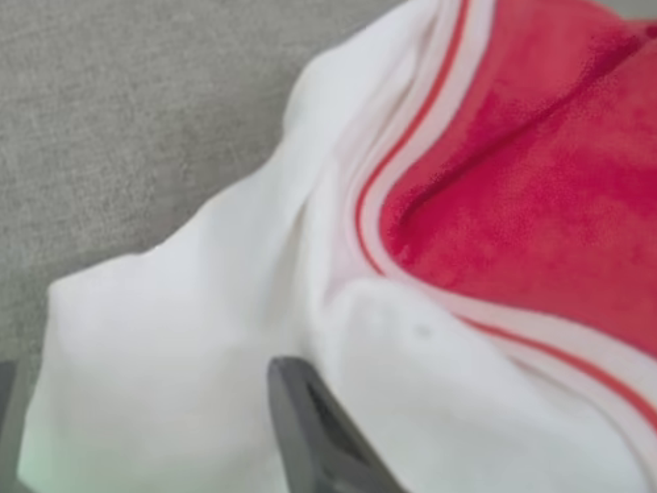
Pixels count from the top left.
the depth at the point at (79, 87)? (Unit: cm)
20.1 centimetres
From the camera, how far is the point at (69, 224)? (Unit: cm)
18.2 centimetres
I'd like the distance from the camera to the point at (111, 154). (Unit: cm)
19.4 centimetres
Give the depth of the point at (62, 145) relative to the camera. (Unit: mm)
193 millimetres
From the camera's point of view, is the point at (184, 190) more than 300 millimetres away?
no
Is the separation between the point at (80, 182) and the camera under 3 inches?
no
